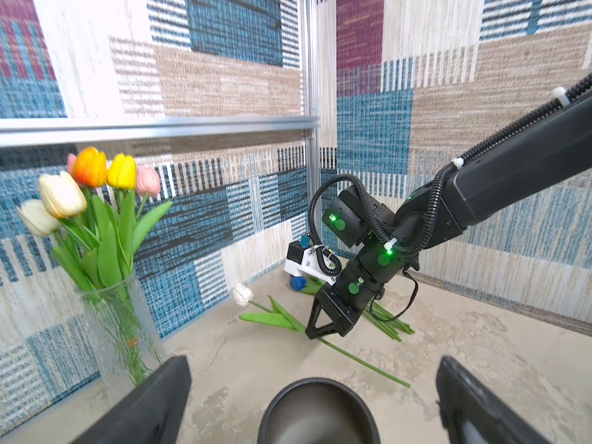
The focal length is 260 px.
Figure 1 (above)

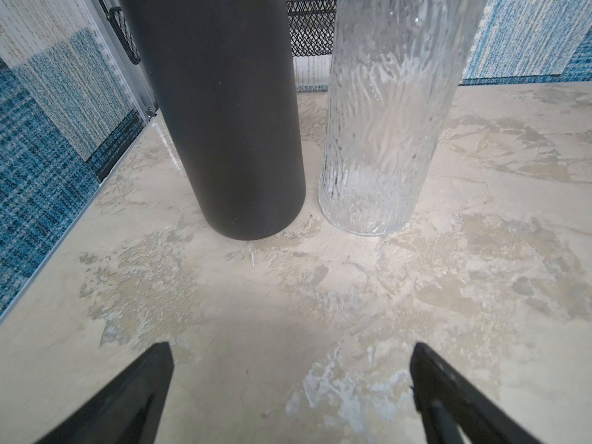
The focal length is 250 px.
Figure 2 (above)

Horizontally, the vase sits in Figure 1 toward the left.
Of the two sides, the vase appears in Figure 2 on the right.
